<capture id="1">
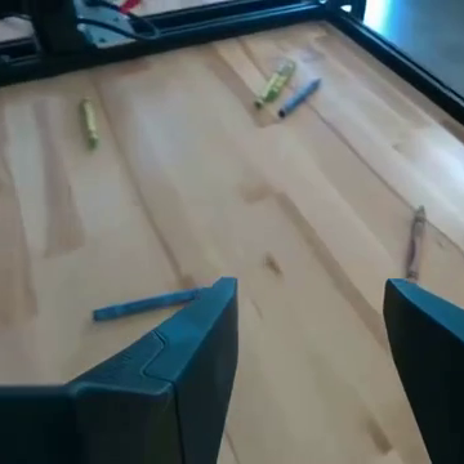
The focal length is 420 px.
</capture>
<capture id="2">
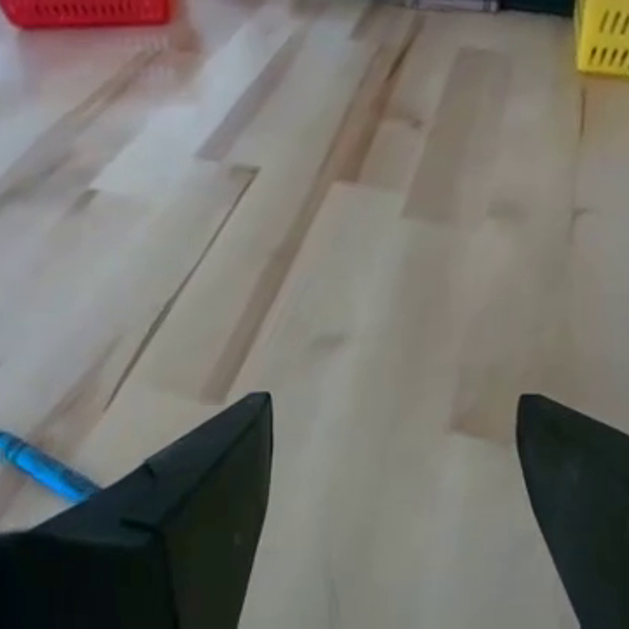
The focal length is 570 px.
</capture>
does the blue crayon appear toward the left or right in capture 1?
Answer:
Right.
